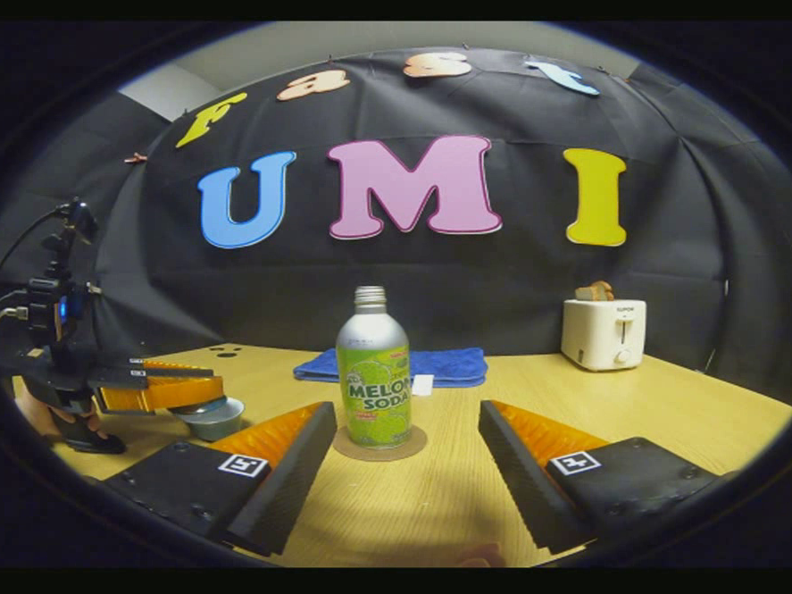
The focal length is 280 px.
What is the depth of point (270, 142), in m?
0.552
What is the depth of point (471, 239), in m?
0.575
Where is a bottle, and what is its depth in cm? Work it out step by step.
Position in the image: (374, 378)
Endpoints: (339, 369), (409, 365)
Size in pixels = √((409 − 339)² + (369 − 365)²) = 70 px
True size ≈ 6.4 cm
Distance = focal length × true size / size in pixels = 280 × 6.4 / 70 = 25.6 cm
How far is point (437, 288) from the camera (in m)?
0.608
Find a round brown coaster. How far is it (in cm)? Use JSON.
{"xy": [362, 454], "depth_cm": 24.4}
